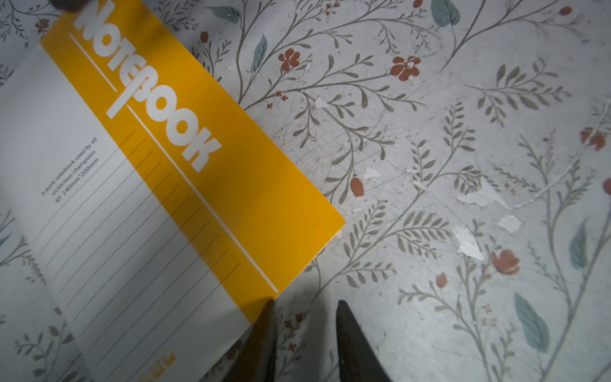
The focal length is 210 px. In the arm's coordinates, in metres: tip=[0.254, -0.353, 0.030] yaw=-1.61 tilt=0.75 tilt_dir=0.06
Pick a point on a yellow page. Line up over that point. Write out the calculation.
Yellow page: pixel (175, 220)
Where the gripper would land: (308, 304)
Gap right in the image ≈ -0.075 m
Gap up in the image ≈ 0.040 m
Image right, in the arm's axes = (cos(yaw), sin(yaw)) = (cos(-1.61), sin(-1.61)) = (-0.039, -0.999)
Image up, in the arm's axes = (-sin(yaw), cos(yaw)) = (0.999, -0.039)
Move = gap right × image right + gap up × image up = -0.075 × (-0.039, -0.999) + 0.040 × (0.999, -0.039) = (0.043, 0.073) m
New position = tip + move = (0.254, -0.353) + (0.043, 0.073) = (0.297, -0.280) m
Length of the move = √(0.043² + 0.073²) = 0.085 m
Lined up before the move (within 0.02 m)? 0.085 ≥ 0.02, so no
